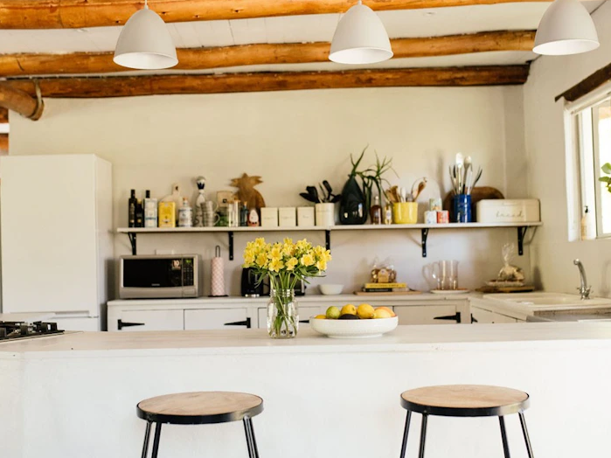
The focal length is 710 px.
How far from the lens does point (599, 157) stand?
4.21m

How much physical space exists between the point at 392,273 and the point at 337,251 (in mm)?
426

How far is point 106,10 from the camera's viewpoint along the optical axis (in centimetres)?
349

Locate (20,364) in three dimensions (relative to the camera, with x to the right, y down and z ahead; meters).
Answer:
(-0.92, 0.44, 2.28)

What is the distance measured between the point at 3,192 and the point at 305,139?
2.09 m

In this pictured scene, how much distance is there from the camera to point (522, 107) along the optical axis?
5.13 m

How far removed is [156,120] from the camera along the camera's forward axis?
5.14 meters

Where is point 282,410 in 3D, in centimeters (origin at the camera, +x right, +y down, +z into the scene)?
(-7, 59, 232)

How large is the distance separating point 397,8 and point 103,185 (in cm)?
240

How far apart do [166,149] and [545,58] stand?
2.69 meters

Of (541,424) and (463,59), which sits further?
(463,59)

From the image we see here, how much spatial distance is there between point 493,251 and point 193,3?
9.30 feet

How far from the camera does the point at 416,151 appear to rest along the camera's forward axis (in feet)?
16.9

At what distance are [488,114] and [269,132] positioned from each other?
1584 mm

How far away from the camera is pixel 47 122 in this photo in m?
5.14

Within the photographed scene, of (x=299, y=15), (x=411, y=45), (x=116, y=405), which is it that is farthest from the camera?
(x=411, y=45)

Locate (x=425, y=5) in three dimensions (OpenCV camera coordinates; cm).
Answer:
(59, -110, 348)

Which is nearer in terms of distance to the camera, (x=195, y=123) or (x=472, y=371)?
(x=472, y=371)

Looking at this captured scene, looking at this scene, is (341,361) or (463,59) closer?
(341,361)

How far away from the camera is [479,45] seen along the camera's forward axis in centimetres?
437

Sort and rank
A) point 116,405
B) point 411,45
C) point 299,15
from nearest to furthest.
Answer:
point 116,405, point 299,15, point 411,45

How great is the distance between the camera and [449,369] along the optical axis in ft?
7.69

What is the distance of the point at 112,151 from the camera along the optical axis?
5130 millimetres
